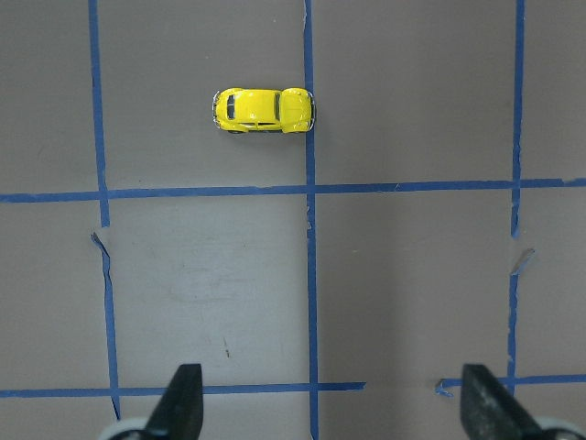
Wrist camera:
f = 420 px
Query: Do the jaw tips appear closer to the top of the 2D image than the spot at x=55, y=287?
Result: No.
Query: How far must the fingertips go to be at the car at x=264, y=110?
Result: Around 0.340 m, I'd say.
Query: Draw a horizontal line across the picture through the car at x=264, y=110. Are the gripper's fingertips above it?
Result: No.
